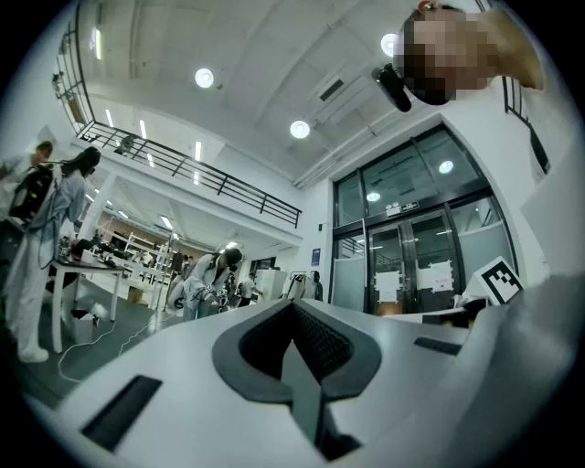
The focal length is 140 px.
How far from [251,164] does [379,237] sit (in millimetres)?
4356

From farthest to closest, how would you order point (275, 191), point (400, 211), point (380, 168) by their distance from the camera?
1. point (275, 191)
2. point (380, 168)
3. point (400, 211)

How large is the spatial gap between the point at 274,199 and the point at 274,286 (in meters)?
2.736

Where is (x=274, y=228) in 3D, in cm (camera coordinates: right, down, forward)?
(-47.1, -7.7, 395.7)

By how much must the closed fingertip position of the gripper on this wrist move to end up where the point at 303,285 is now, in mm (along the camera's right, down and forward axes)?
(277, 1146, 2837)

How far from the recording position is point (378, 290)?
7.605 feet

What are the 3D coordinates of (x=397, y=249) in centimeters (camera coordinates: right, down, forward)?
(204.4, 35.5, 228.3)

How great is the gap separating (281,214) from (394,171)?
3461 mm

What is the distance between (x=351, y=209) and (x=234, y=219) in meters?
3.169

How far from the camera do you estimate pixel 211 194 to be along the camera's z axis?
303.1 cm

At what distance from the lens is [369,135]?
116.97 inches

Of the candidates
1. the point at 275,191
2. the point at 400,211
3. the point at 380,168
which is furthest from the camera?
the point at 275,191

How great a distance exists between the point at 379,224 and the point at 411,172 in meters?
1.521

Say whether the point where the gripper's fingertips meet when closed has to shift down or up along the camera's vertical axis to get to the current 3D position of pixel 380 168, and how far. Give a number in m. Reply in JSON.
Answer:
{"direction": "up", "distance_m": 1.797}

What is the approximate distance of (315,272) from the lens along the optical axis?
10.124ft

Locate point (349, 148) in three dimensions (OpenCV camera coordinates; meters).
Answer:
(1.702, -2.421, 3.507)

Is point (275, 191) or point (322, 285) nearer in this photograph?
point (322, 285)

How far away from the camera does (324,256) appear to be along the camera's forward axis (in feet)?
11.187

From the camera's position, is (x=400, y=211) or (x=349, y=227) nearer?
(x=400, y=211)

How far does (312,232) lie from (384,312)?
2.735 m

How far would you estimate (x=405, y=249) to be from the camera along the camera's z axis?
2154mm

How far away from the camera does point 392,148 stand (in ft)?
9.554

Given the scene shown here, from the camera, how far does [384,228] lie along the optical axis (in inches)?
104.04

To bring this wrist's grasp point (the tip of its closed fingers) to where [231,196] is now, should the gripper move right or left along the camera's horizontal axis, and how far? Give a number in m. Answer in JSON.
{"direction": "left", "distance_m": 1.623}

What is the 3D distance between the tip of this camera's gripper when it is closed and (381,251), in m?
3.088

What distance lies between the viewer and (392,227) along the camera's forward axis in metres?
2.489

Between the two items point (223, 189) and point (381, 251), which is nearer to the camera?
point (381, 251)
